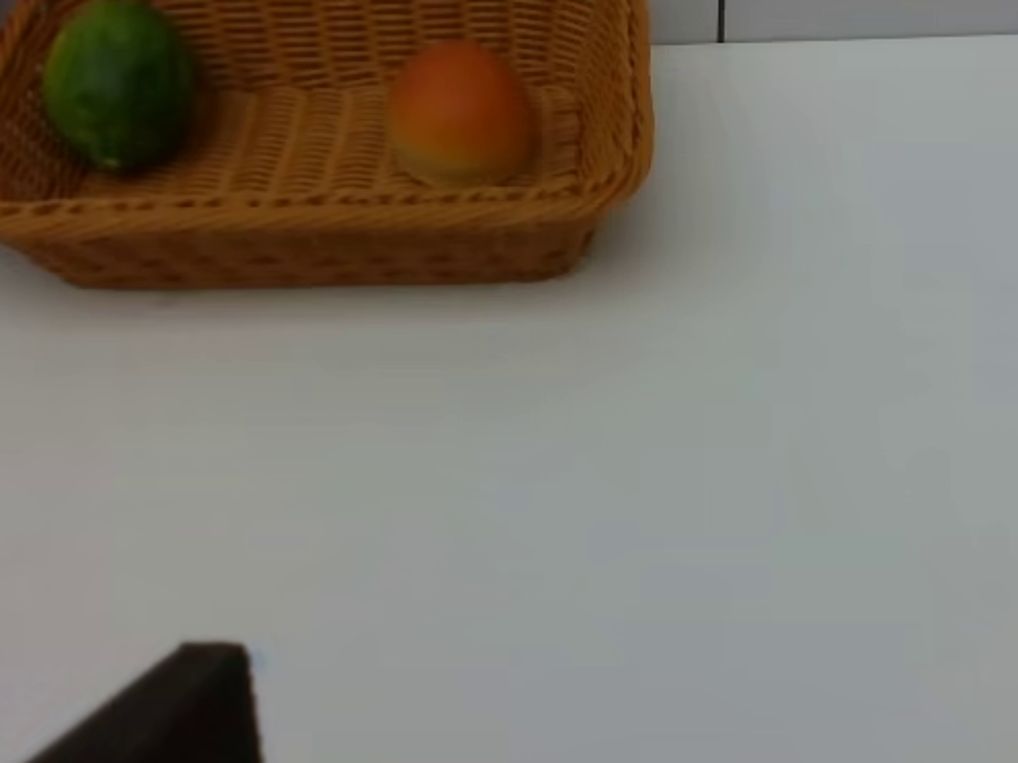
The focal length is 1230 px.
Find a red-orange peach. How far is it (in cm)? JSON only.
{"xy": [460, 113], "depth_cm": 54.1}
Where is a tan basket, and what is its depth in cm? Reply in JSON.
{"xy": [323, 228], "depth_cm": 48.3}
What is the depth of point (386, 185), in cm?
57.5
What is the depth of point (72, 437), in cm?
48.9
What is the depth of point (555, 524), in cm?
45.1
